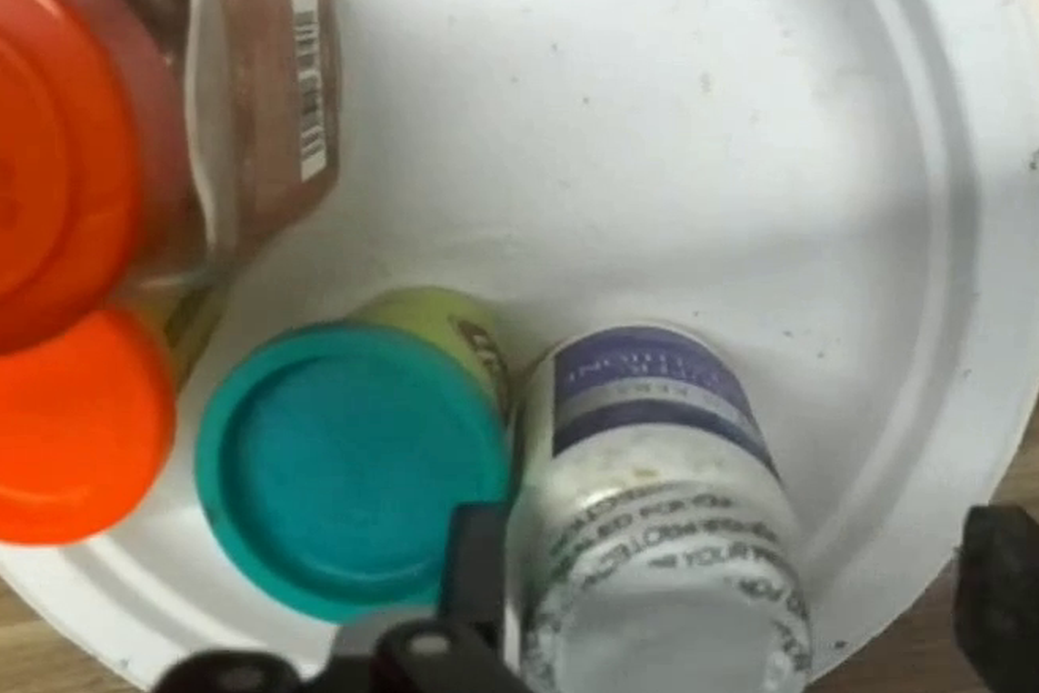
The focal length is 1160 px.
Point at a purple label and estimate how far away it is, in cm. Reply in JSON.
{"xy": [642, 377], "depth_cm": 18.7}
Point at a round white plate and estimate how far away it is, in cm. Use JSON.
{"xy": [706, 108], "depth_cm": 21.1}
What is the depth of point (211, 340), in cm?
23.3
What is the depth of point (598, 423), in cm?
17.5
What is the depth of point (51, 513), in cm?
18.4
